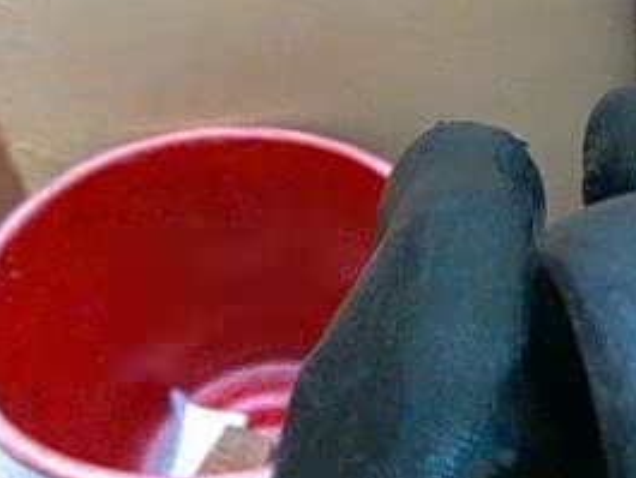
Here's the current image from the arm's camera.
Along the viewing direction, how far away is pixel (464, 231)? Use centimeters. 6.8 cm
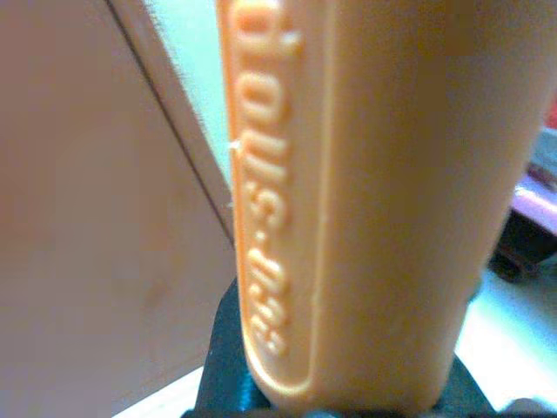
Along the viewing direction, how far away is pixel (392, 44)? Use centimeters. 4.3 cm
